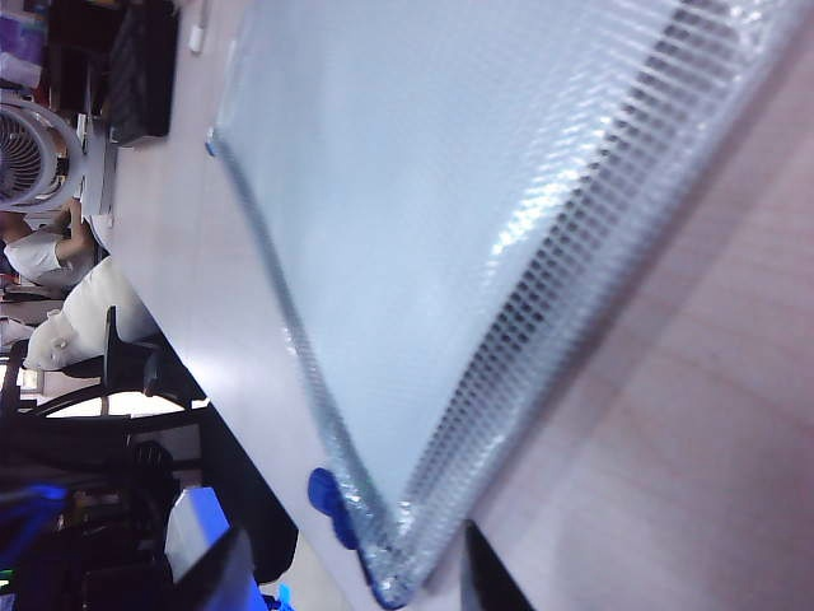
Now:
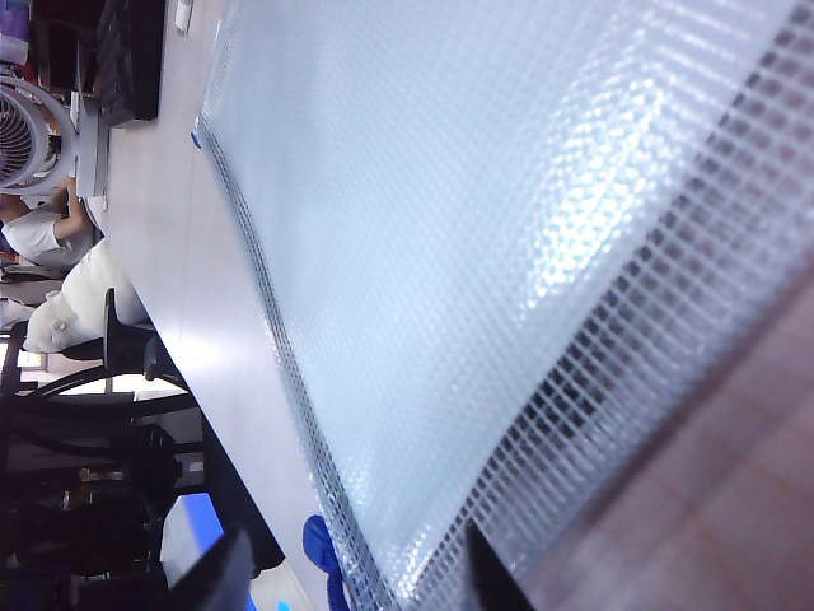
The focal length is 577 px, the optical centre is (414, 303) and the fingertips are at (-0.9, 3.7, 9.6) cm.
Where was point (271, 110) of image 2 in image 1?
[284, 115]
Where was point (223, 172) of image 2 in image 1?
[236, 177]
